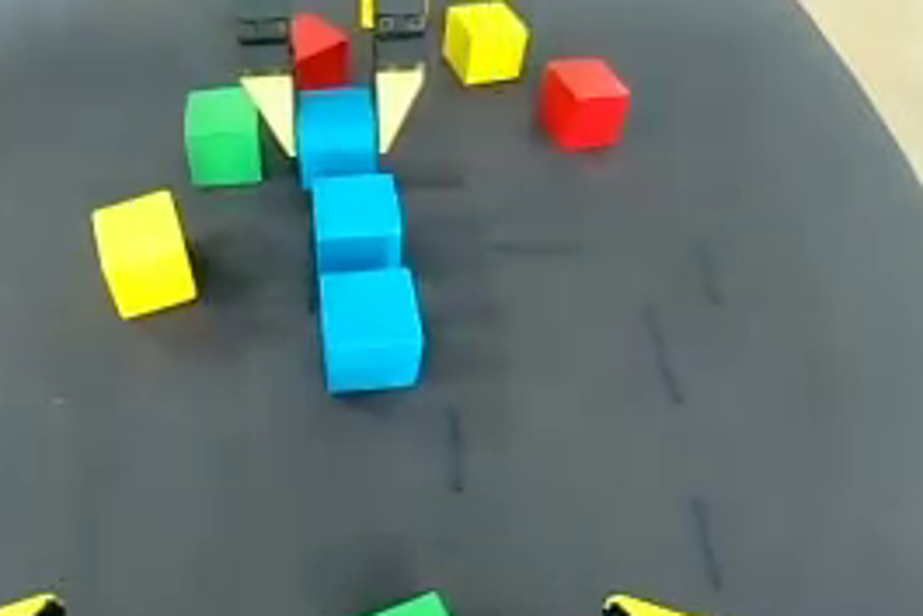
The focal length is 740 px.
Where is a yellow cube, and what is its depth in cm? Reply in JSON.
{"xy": [141, 234], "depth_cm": 24.9}
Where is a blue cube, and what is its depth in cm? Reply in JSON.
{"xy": [374, 321], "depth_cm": 23.2}
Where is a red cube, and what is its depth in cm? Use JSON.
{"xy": [583, 99], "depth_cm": 30.1}
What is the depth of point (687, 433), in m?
0.245
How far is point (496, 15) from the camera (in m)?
0.335
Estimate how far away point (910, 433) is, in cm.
24.3
